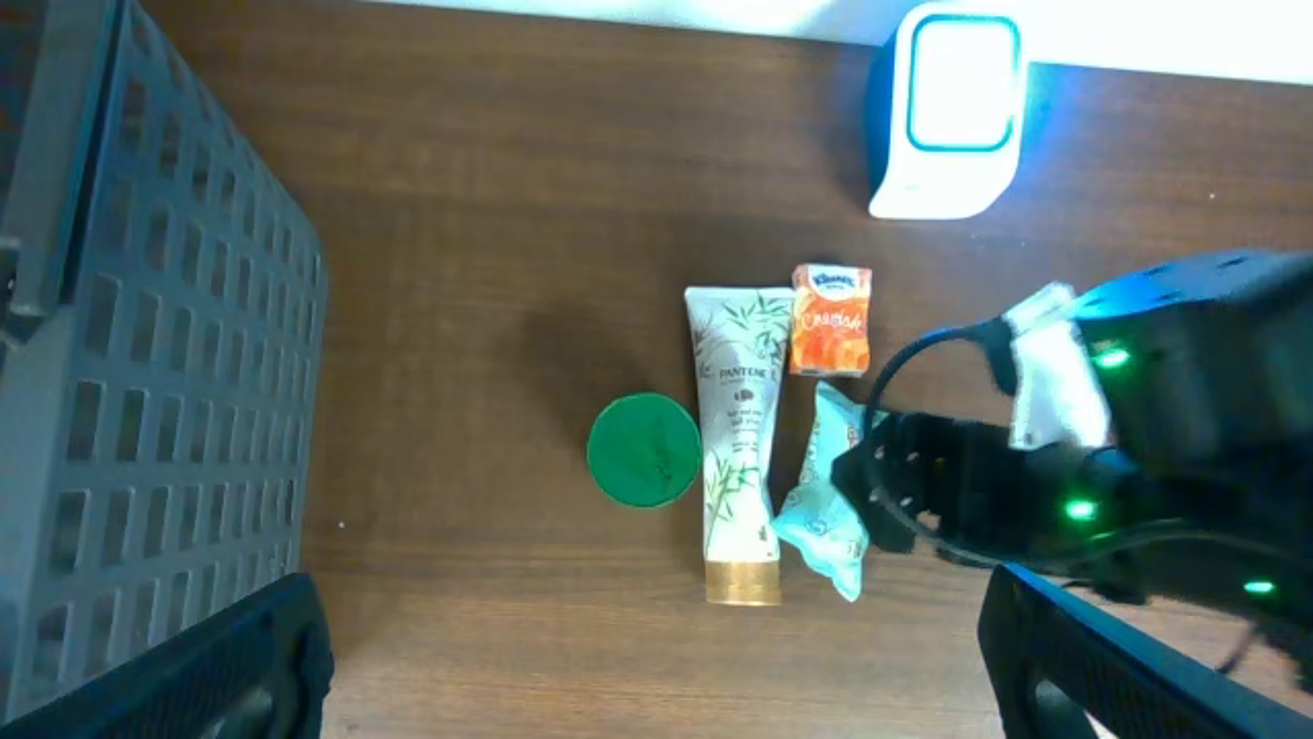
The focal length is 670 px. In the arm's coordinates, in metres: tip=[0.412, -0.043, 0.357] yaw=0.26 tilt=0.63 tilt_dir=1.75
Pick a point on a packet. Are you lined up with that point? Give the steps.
Packet: pixel (831, 288)
Spot straight below the gripper: (623, 512)
Gap right in the picture ≈ 0.139 m
Gap up in the picture ≈ 0.154 m
Picture right, in the arm's axes = (cos(yaw), sin(yaw)) = (cos(0.26), sin(0.26)) = (0.966, 0.257)
Picture up, in the arm's axes = (-sin(yaw), cos(yaw)) = (-0.257, 0.966)
Move = gap right · picture right + gap up · picture up = 0.139 · (0.966, 0.257) + 0.154 · (-0.257, 0.966) = (0.095, 0.184) m
New position = tip + move = (0.412, -0.043) + (0.095, 0.184) = (0.507, 0.141) m
Length of the move = √(0.095² + 0.184²) = 0.207 m
Lined up (within 0.02 m)? 0.207 ≥ 0.02, so no
